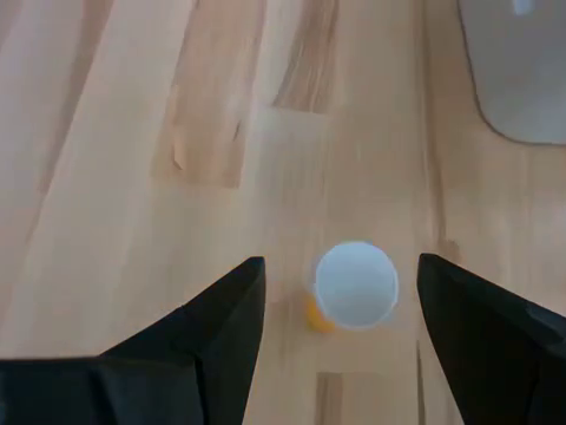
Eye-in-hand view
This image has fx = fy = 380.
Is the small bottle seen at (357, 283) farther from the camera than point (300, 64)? No.
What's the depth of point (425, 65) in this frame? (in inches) Close to 8.7 in.
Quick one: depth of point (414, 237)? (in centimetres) About 18.3 cm.
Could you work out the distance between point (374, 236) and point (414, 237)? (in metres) About 0.020 m.
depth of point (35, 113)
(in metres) Roughly 0.200 m.
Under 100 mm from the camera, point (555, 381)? Yes.
